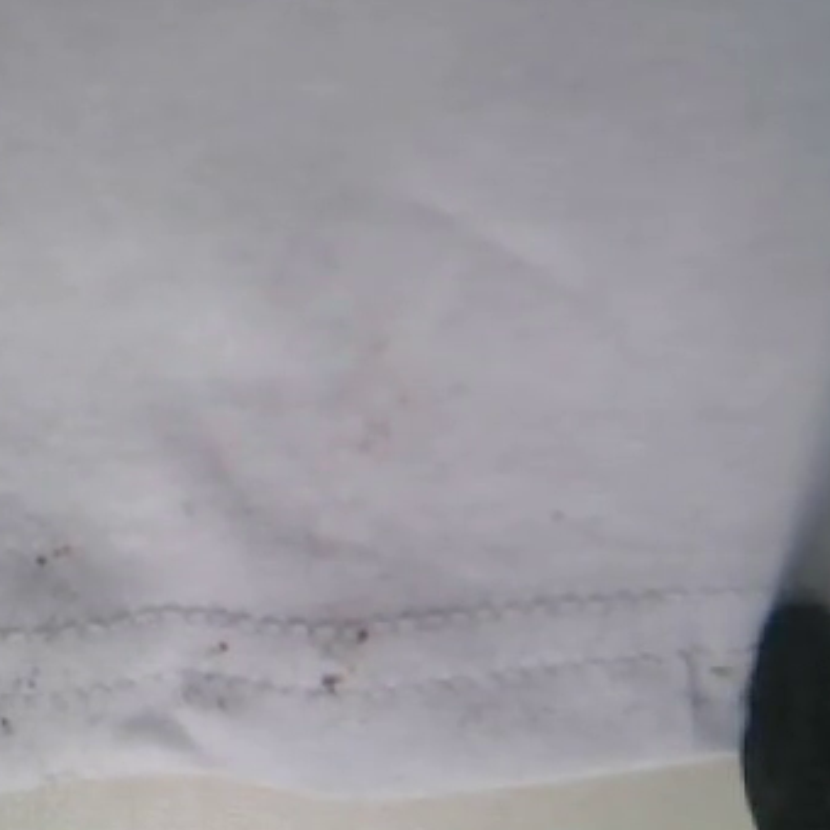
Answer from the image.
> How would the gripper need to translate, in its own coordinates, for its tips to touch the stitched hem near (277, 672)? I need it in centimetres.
0.1 cm left / 0.1 cm up / 0.4 cm forward.
